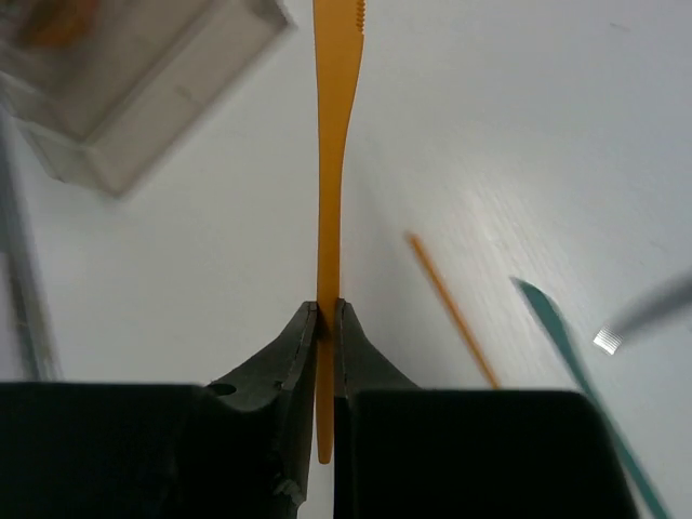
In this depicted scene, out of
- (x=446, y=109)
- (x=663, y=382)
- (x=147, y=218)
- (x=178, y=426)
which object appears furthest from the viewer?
(x=147, y=218)

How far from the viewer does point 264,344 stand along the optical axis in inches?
13.06

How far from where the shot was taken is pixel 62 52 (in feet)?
1.422

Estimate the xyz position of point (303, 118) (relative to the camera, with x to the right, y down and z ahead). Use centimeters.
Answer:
(-3.5, -12.1, 34.6)

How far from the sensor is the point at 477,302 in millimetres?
291

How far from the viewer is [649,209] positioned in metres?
0.267

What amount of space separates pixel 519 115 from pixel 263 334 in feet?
0.819

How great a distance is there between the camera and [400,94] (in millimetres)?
325

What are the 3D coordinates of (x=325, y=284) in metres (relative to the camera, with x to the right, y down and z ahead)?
(-0.007, 0.006, 0.140)

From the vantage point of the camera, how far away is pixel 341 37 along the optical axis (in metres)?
0.119

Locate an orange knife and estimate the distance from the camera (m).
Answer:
(337, 162), 0.129 m

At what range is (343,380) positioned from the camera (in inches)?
3.18

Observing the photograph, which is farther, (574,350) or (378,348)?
(378,348)

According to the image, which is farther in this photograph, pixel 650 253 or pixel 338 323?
pixel 650 253

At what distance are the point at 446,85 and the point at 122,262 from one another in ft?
1.028

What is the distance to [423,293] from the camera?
0.302m

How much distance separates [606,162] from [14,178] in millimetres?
538

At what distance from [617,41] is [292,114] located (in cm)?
24.0
